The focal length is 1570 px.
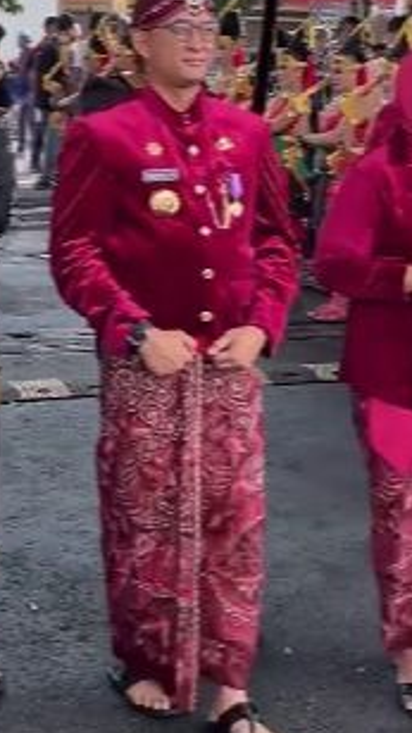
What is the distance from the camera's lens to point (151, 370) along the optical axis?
381 centimetres

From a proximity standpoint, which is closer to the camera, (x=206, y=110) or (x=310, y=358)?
(x=206, y=110)

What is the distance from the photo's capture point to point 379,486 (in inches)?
165

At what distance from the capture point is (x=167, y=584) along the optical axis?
4.00 m

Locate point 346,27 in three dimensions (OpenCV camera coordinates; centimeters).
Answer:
(115, -277, 1265)

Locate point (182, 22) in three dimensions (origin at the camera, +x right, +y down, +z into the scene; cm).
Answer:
(-6, -83, 374)

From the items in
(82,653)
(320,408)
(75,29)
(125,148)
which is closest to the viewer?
(125,148)

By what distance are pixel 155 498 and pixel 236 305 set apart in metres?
0.52

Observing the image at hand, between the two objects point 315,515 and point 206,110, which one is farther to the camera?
point 315,515

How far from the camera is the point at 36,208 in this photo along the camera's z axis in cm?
1584

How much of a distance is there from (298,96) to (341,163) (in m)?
1.27

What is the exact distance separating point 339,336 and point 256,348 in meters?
5.44

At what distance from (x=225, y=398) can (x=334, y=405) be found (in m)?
3.69

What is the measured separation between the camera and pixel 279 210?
4.06 m

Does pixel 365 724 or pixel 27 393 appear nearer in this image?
pixel 365 724

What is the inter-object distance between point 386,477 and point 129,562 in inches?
28.1

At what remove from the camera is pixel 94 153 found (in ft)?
12.5

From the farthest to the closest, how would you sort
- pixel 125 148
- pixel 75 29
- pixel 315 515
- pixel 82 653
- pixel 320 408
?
1. pixel 75 29
2. pixel 320 408
3. pixel 315 515
4. pixel 82 653
5. pixel 125 148

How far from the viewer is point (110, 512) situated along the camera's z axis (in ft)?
13.4

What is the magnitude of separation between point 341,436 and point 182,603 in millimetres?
3132

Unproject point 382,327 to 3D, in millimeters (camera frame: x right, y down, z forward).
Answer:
(467, -105, 4171)

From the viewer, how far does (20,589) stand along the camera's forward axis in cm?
511

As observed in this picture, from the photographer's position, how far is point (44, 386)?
7.77 metres
